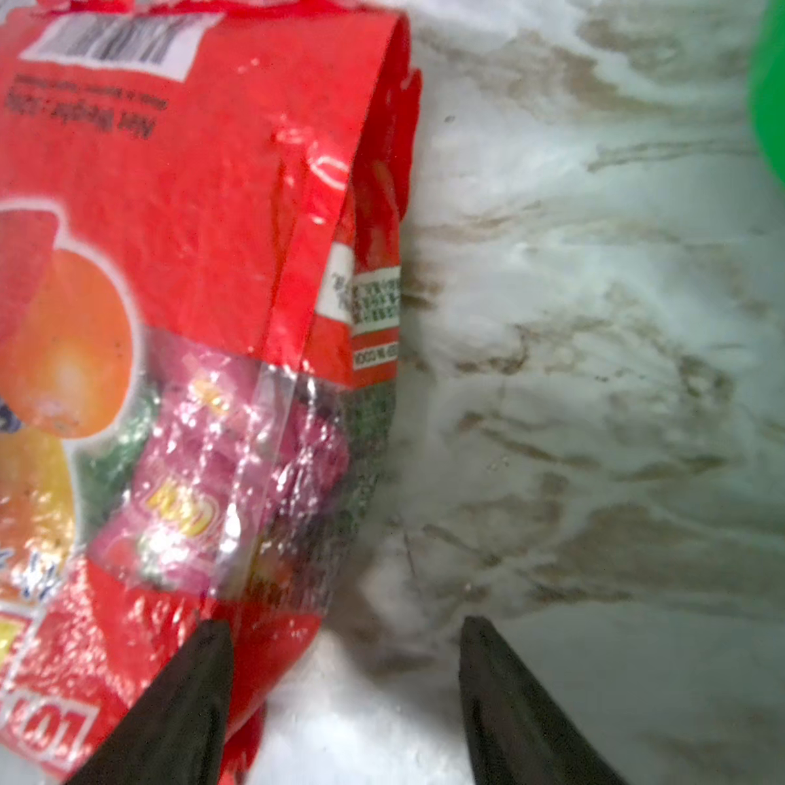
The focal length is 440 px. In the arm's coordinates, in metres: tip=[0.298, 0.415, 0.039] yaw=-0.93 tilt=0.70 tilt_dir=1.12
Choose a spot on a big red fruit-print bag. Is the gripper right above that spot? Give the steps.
Big red fruit-print bag: at (116, 347)
Going straight down, the gripper lands at: (375, 614)
Error right in the picture ≈ -0.039 m
Error up in the picture ≈ 0.056 m
Picture right, in the arm's axes = (cos(yaw), sin(yaw)) = (cos(-0.93), sin(-0.93)) = (0.598, -0.802)
Picture up, in the arm's axes = (-sin(yaw), cos(yaw)) = (0.802, 0.598)
Move = error right × picture right + error up × picture up = -0.039 × (0.598, -0.802) + 0.056 × (0.802, 0.598) = (0.022, 0.065) m
New position = tip + move = (0.298, 0.415) + (0.022, 0.065) = (0.320, 0.480) m
Length of the move = √(0.022² + 0.065²) = 0.069 m
Lined up (within 0.02 m)? 0.069 ≥ 0.02, so no
